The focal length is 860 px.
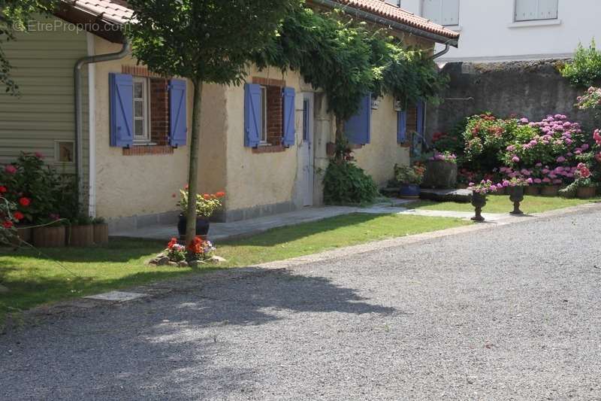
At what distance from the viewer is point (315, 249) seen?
1065 cm

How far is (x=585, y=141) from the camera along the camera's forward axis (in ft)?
62.1

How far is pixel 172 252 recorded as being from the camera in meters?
9.38

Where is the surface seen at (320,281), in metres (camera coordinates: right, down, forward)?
(0.19, 0.79, 8.40)

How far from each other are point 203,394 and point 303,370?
29.0 inches

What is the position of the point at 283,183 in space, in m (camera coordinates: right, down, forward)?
(-0.29, -0.30, 14.98)

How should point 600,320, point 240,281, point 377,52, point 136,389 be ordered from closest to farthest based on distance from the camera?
point 136,389 < point 600,320 < point 240,281 < point 377,52

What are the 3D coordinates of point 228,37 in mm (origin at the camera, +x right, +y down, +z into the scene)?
(-744, -1690, 8906)

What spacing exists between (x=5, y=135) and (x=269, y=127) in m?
4.75

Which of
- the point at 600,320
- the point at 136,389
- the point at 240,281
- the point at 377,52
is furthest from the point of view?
the point at 377,52

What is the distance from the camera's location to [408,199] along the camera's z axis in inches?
703

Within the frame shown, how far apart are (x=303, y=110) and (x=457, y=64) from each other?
20.5 feet

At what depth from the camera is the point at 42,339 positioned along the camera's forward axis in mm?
5996

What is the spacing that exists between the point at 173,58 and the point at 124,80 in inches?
104

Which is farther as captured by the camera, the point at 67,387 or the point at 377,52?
the point at 377,52

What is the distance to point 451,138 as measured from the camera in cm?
2044

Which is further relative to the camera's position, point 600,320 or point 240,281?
point 240,281

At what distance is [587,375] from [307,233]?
7234 millimetres

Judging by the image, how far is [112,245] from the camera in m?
10.8

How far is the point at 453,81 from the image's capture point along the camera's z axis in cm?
2088

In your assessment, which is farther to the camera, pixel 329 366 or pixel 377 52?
pixel 377 52

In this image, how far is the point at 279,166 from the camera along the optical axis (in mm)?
14844

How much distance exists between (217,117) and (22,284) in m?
5.65
